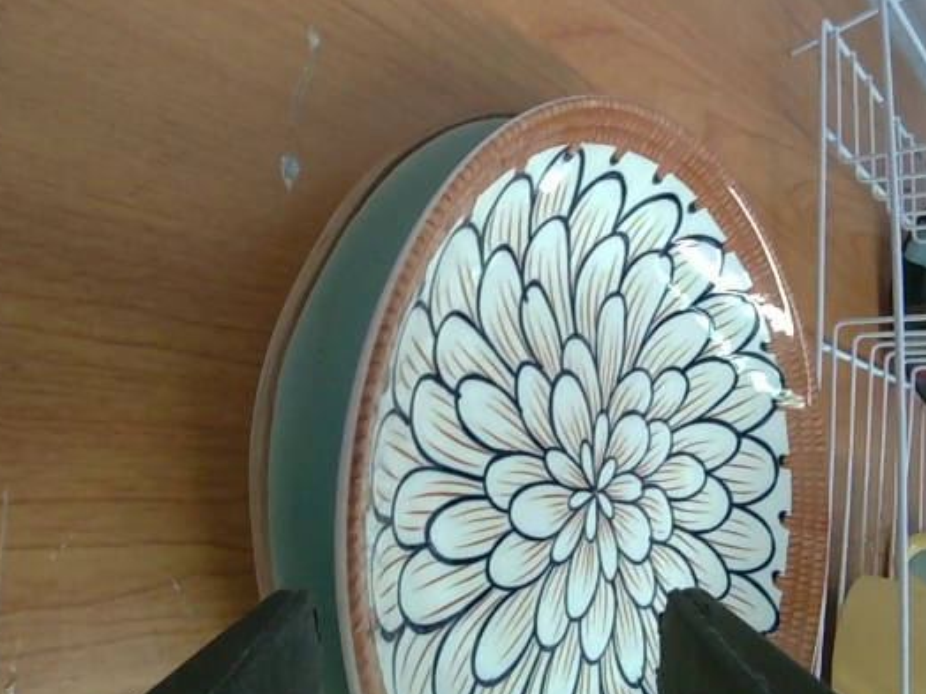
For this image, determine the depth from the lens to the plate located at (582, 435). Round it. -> 20 cm.
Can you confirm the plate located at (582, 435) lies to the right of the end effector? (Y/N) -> Y.
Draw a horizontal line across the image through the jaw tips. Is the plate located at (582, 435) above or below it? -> Above.
